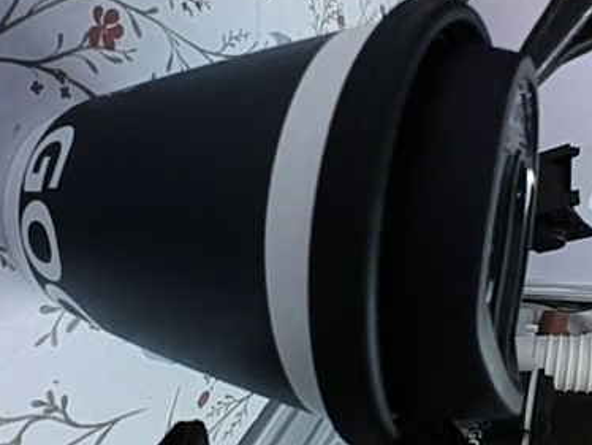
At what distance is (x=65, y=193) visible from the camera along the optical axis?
107mm

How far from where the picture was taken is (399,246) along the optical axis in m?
0.071

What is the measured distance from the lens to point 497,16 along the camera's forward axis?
1.977ft

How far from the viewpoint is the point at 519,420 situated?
25.04 inches

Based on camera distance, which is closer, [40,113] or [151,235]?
[151,235]

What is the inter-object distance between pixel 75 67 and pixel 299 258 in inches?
4.55

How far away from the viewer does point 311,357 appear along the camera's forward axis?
0.075m

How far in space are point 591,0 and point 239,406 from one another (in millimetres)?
210

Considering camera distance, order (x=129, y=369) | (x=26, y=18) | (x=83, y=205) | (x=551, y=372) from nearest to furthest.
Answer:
(x=83, y=205) → (x=26, y=18) → (x=129, y=369) → (x=551, y=372)

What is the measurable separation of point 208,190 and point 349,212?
2.4 centimetres

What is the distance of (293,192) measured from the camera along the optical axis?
2.84 inches

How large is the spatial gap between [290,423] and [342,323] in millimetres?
226

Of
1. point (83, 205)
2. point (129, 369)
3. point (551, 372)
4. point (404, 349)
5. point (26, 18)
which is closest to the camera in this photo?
point (404, 349)

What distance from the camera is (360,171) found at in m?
0.068

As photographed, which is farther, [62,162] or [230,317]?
[62,162]

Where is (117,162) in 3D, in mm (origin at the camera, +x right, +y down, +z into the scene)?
(-33, -11, 96)

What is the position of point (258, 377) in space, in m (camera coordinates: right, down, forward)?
(-0.006, 0.026, 0.086)

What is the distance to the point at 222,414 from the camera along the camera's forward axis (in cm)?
22.4

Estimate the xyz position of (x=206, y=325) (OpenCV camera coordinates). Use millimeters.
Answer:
(-15, 17, 87)

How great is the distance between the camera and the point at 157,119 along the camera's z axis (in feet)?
0.310

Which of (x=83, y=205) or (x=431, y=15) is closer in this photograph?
(x=431, y=15)

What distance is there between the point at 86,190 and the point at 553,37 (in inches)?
4.21
